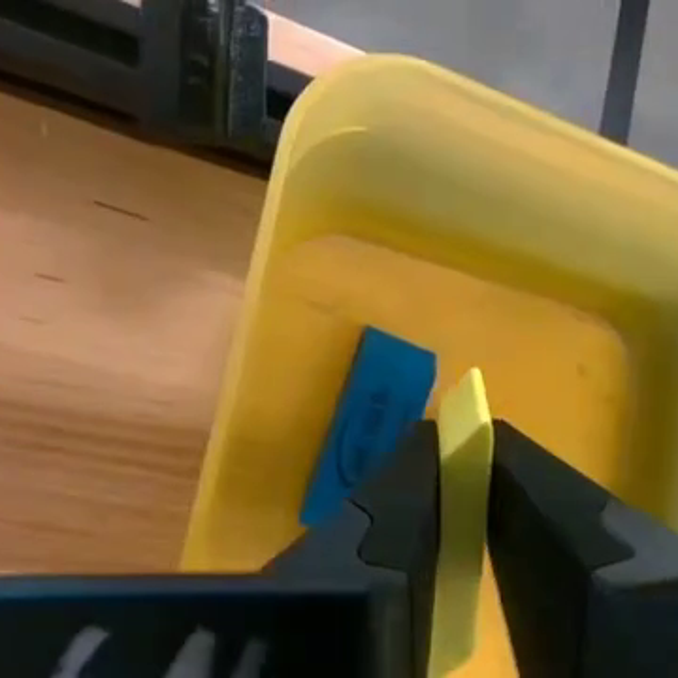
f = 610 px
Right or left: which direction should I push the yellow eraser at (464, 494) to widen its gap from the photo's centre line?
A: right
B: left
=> A
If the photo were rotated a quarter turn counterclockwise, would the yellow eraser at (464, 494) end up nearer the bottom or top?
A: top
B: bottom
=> A
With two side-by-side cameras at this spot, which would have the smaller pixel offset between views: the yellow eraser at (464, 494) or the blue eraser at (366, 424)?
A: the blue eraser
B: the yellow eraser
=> A
